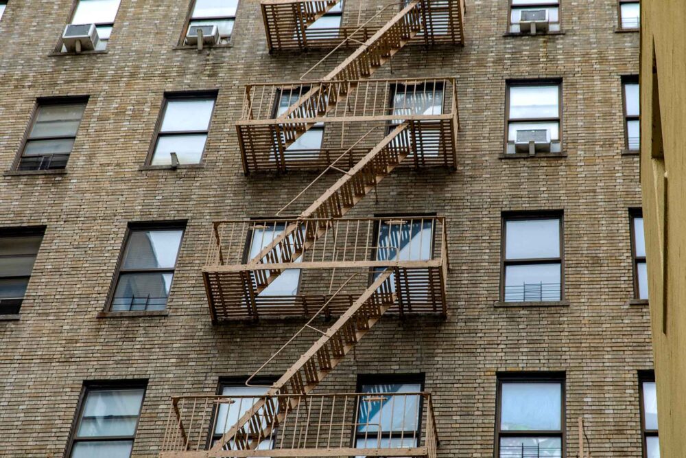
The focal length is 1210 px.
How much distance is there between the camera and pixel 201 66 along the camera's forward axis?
2477cm

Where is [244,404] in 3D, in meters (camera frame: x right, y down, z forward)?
(-1.59, 2.84, 19.53)

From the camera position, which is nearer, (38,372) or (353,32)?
(38,372)

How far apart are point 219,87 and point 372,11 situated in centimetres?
367

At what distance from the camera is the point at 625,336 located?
19.2 m

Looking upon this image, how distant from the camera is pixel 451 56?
24.1 m

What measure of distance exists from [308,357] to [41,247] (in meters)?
6.23

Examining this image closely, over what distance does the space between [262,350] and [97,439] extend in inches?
117

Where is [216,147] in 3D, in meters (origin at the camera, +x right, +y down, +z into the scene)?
(-2.43, -1.57, 23.20)

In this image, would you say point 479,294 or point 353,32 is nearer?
point 479,294

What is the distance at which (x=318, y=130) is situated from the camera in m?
23.4

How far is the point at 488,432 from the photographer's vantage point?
18359 mm

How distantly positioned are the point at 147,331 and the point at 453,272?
5.25 metres

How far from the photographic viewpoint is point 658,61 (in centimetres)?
1202

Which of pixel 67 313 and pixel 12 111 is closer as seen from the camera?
pixel 67 313

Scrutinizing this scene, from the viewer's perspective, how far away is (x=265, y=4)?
24.4 metres

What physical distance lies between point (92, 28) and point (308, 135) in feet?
18.8

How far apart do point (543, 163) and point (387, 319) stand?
4.36m

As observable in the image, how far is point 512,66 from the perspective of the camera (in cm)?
2373

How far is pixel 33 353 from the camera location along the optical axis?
20.3 m

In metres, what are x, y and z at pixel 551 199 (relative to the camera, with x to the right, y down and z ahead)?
(3.68, -0.52, 21.34)
